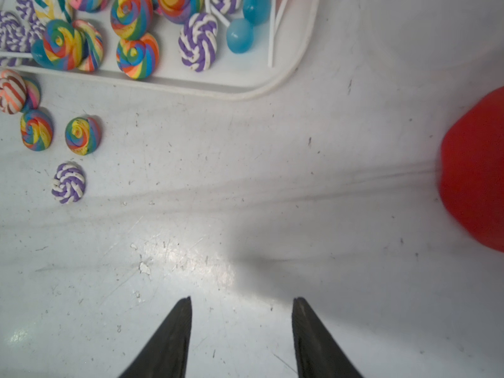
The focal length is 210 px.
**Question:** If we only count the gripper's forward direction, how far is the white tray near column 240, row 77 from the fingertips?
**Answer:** 2.8 in

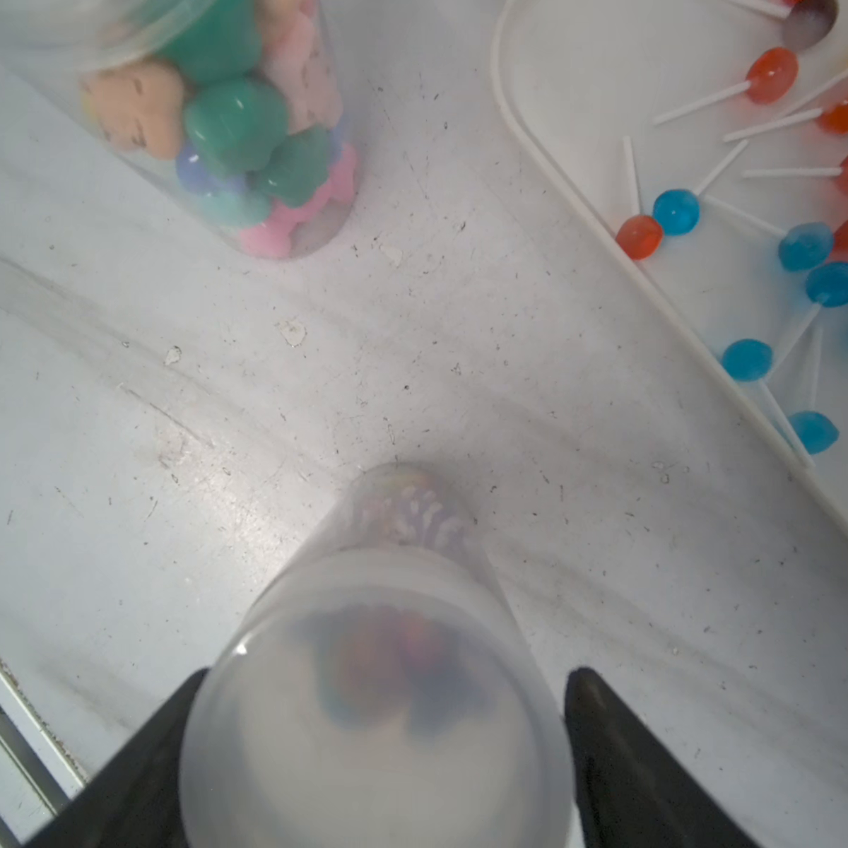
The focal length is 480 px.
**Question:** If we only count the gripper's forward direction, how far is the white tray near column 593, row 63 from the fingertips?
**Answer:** 5.6 in

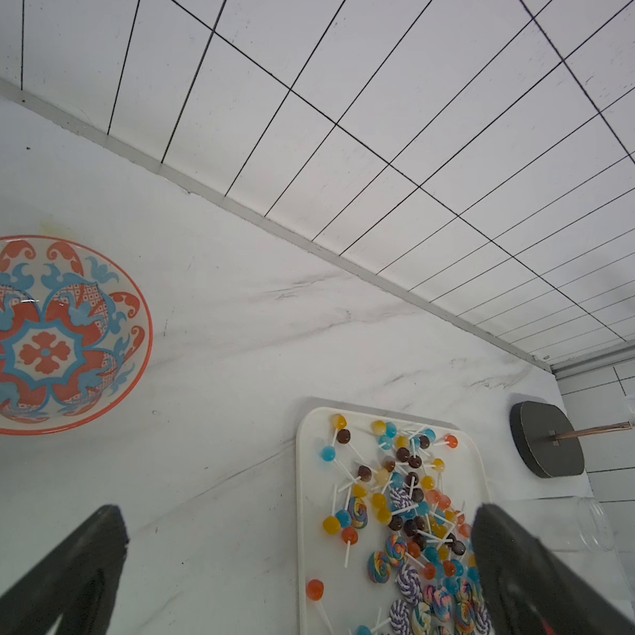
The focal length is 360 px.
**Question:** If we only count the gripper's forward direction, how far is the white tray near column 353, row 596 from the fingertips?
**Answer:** 4.5 in

